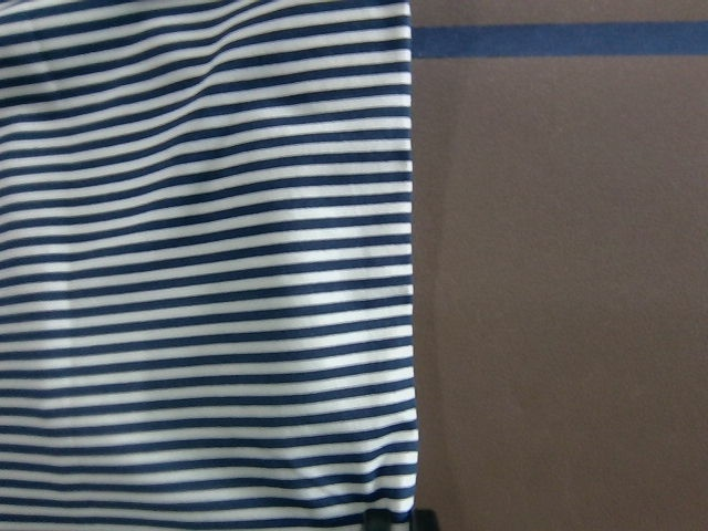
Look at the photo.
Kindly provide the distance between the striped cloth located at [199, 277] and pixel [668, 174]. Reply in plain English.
I get 15 cm.
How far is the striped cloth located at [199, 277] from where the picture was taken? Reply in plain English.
16 cm from the camera.
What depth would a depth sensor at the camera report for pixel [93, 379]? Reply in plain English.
Pixel [93, 379] sits about 17 cm away.
